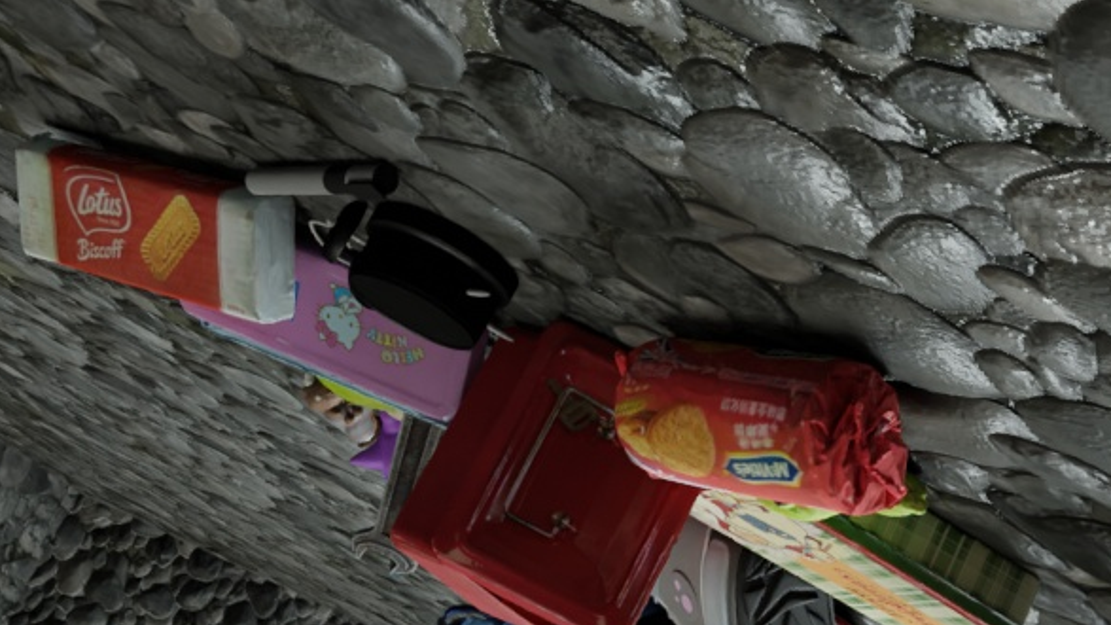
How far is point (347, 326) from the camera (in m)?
1.047
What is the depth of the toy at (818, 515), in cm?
91.2
